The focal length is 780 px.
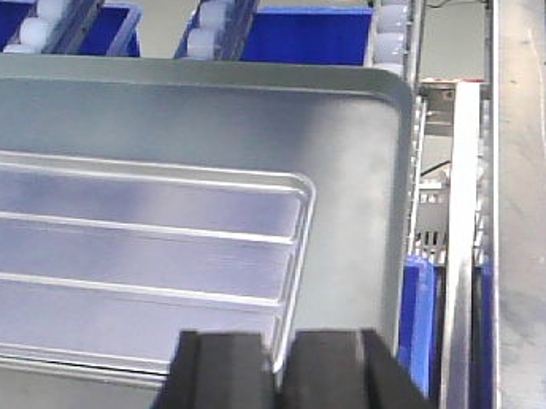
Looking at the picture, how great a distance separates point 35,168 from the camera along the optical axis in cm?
50.5

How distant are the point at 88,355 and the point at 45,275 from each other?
6.4 centimetres

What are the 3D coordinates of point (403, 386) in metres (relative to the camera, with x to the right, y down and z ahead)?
(0.016, 0.022, 0.098)

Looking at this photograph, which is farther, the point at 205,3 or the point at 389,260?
the point at 205,3

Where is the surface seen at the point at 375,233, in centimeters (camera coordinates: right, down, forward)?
(5.8, 1.6, 44.3)

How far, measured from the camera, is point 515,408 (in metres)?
0.347

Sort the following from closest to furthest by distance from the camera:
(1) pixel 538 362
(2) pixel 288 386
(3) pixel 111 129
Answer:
(2) pixel 288 386 < (1) pixel 538 362 < (3) pixel 111 129

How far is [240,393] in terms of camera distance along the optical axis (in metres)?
0.097

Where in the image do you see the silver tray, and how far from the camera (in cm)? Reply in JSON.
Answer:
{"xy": [103, 254], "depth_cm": 45.3}

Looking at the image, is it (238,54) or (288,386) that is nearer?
(288,386)

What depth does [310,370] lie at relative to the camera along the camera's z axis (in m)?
0.103

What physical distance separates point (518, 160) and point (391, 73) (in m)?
0.107

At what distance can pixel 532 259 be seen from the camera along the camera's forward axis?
40.2cm

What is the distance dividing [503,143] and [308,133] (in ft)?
0.393

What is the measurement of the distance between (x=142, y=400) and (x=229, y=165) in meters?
0.170

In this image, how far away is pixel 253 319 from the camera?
41.1 cm

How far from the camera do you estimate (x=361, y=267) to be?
42.8cm

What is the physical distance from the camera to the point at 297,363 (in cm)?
10.5

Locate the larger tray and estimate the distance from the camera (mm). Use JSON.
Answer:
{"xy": [357, 167], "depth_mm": 479}
